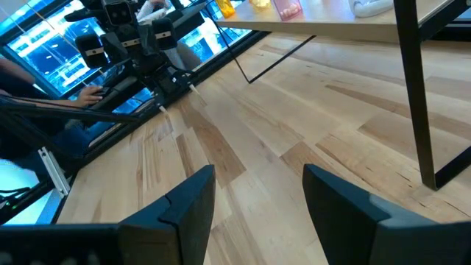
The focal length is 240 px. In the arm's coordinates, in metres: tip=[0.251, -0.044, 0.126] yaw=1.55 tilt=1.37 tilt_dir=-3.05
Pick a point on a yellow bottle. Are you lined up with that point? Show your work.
Yellow bottle: pixel (228, 10)
Where the gripper would land if lowered vertically: below the image
Offset right in the image: about -0.018 m
Offset up in the image: about 0.389 m
Image right, in the arm's axes = (cos(yaw), sin(yaw)) = (cos(1.55), sin(1.55)) = (0.021, 1.000)
Image up, in the arm's axes = (-sin(yaw), cos(yaw)) = (-1.000, 0.021)
Move = offset right * image right + offset up * image up = -0.018 * (0.021, 1.000) + 0.389 * (-1.000, 0.021) = (-0.389, -0.010) m
Goal = tip + move = (0.251, -0.044) + (-0.389, -0.010) = (-0.138, -0.054) m
Length of the move = sqrt((-0.389)^2 + (-0.010)^2) = 0.389 m
Lined up (within 0.02 m)? 0.389 >= 0.02, so no
